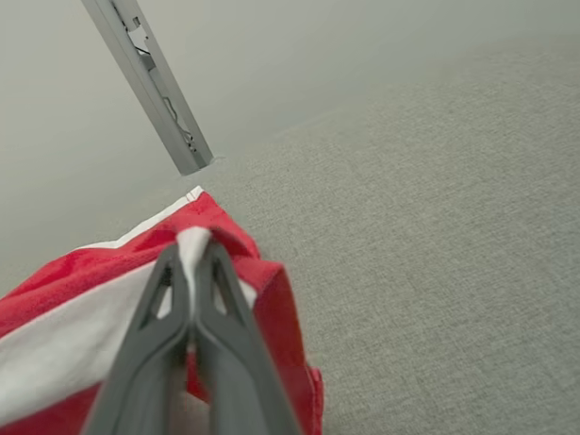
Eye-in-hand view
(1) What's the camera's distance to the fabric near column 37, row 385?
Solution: 4.3 inches
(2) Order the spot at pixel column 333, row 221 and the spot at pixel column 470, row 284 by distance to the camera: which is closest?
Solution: The spot at pixel column 470, row 284
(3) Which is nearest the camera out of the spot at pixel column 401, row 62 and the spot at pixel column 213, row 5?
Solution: The spot at pixel column 213, row 5
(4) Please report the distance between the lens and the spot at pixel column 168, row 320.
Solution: 3.1 inches
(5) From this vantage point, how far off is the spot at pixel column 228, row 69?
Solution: 27.8 inches
